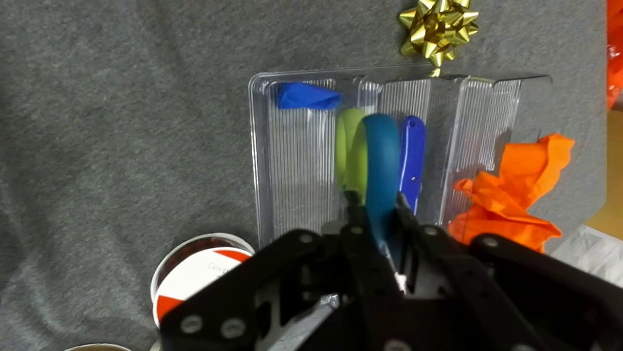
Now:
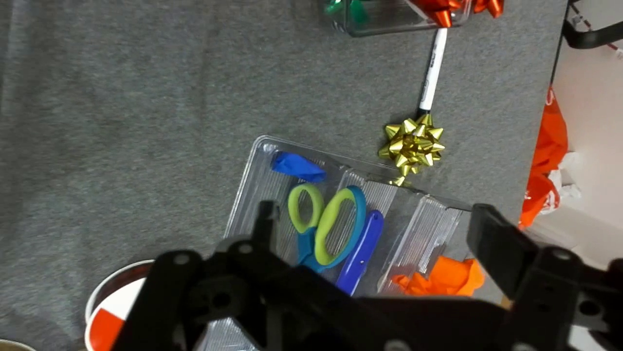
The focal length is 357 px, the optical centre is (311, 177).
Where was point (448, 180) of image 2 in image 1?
[499, 56]
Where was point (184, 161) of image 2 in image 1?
[184, 129]
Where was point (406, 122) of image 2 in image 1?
[421, 0]
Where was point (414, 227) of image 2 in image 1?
[464, 121]
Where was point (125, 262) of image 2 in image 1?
[169, 246]
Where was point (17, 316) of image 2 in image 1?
[93, 321]
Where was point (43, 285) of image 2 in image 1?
[103, 287]
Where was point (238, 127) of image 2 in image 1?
[227, 74]
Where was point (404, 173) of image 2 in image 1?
[438, 63]
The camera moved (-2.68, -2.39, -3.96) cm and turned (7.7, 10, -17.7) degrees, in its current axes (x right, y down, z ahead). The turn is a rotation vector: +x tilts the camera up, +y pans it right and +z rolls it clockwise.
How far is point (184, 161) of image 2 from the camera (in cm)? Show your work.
Match in image 1: (184, 129)
Lens distortion: small
Corrected for the turn = (184, 129) rotated by (-7.7, -10, 17.7) degrees = (127, 126)
Parallax in x = 127 - 184 = -57 px
Pixels from centre = 127 - 311 = -184 px
Depth = (focal length · move right - pixels from centre · move ahead) / parallax = (357 · (-2.68) - (-184) · (-3.96)) / (-57) = (-956.76 - 728.64) / (-57) = -1685.4 / (-57) = 29.6 cm
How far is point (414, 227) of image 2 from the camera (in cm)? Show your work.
Match in image 1: (464, 121)
Lens distortion: small
Corrected for the turn = (464, 121) rotated by (-7.7, -10, 17.7) degrees = (397, 207)
Parallax in y = 207 - 227 = -20 px
Pixels from centre = 207 - 177 = 30 px
Depth = (focal length · move down - pixels from centre · move ahead) / parallax = (357 · (-2.39) - 30 · (-3.96)) / (-20) = (-853.23 - (-118.8)) / (-20) = -734.43 / (-20) = 36.7 cm
